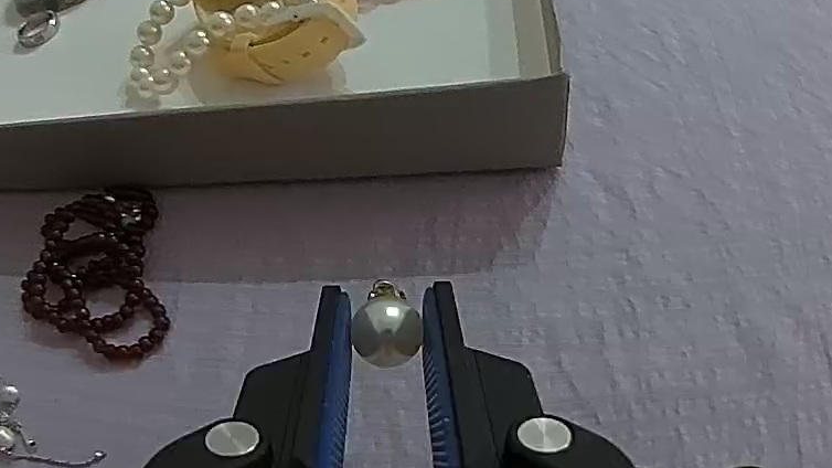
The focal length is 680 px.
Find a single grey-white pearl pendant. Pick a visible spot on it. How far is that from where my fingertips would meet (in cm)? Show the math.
Where the fingertips would meet: pixel (392, 323), depth ≈ 12.9 cm
Single grey-white pearl pendant: pixel (386, 330), depth ≈ 11.7 cm
Forward = object depth - fingertip depth = 11.7 - 12.9 = -1.2 cm
Right of the fingertips ≈ -0.1 cm
Down from the fingertips ≈ -0.2 cm
Total distance = √(forward² + right² + down²) = √((-1.2)² + (-0.1)² + (-0.2)²) = 1.2 cm
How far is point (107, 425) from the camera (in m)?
0.156
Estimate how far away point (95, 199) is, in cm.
19.8
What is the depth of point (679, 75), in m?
0.214
